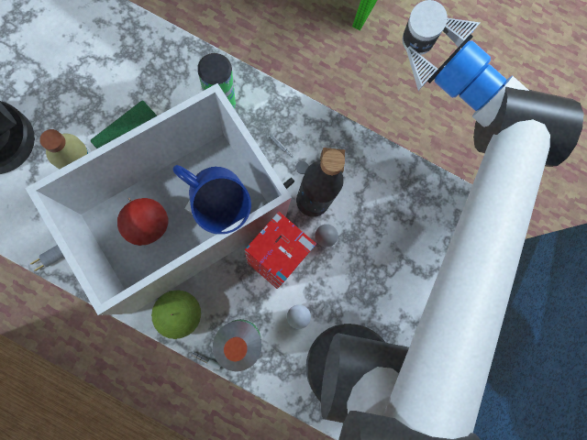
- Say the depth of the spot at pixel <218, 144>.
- 84.2 centimetres
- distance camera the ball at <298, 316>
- 76.1 centimetres
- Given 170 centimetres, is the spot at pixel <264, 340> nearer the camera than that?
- Yes
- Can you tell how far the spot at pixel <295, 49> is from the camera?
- 186.3 centimetres
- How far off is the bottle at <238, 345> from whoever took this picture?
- 61.1 centimetres
